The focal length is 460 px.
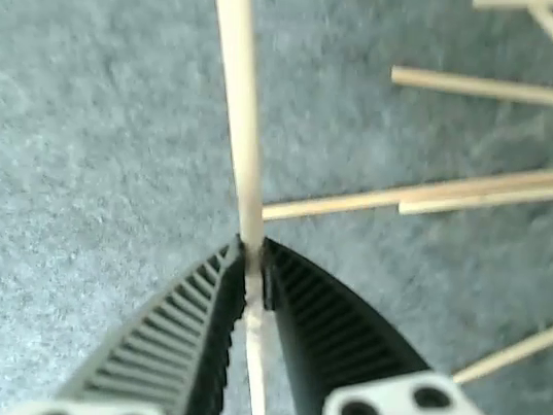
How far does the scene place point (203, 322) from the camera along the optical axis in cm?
9.8

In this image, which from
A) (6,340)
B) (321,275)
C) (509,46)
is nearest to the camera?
(321,275)

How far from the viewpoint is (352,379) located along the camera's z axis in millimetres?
85

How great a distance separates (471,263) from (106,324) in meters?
0.19

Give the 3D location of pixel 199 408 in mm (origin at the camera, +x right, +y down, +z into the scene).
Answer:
(-14, 36, 84)

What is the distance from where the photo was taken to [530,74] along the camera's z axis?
20.3 centimetres

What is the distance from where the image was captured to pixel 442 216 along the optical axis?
0.724 ft

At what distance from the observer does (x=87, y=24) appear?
237mm

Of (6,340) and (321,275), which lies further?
(6,340)

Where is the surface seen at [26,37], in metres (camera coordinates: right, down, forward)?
(-0.128, -0.087, 0.244)

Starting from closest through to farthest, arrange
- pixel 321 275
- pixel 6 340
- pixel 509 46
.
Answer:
pixel 321 275
pixel 509 46
pixel 6 340

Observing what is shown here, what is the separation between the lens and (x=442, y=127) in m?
0.21

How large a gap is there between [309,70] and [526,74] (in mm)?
98

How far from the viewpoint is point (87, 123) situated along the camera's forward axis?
0.24 meters

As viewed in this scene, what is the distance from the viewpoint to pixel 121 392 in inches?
3.24

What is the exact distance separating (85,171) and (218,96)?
8.1cm

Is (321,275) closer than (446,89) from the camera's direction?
Yes

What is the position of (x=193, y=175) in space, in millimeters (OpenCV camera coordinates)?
(-42, -16, 238)

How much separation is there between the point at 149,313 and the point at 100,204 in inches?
6.43

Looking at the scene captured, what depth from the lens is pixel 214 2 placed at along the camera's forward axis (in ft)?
0.73

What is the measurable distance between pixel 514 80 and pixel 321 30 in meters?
0.09

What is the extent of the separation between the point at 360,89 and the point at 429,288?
0.339ft
